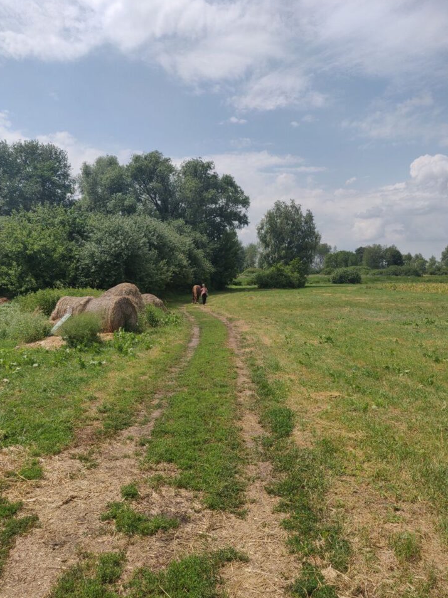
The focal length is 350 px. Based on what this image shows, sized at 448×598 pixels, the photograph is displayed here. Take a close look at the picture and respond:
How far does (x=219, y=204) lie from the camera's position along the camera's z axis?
50837mm

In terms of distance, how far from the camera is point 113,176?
4326 cm

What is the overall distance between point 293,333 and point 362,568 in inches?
457

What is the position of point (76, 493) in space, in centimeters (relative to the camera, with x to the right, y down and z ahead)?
(-177, 233, 423)

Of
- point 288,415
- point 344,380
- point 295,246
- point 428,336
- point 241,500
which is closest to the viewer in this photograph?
point 241,500

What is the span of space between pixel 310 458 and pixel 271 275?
50086 mm

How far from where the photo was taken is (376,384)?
8.17 meters

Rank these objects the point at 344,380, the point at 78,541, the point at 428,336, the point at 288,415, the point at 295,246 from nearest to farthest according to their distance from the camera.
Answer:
the point at 78,541 < the point at 288,415 < the point at 344,380 < the point at 428,336 < the point at 295,246

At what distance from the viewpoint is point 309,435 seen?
19.2 ft

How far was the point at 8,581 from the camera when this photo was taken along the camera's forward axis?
2981mm

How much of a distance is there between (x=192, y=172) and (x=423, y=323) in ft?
130

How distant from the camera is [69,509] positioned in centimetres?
395

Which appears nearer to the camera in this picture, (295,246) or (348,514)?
(348,514)

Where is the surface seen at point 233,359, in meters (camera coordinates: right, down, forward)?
(0.28, 1.86, 10.88)

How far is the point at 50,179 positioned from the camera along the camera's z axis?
55.5m

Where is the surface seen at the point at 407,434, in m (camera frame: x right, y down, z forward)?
(3.00, 2.21, 5.75)

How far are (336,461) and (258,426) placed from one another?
1633mm

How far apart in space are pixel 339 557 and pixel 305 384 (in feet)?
16.3

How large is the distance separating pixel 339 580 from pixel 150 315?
14.1 metres

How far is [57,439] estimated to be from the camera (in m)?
5.37

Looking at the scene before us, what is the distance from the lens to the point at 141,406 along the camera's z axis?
23.4 ft

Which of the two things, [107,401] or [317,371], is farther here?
[317,371]

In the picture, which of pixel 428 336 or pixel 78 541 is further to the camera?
pixel 428 336
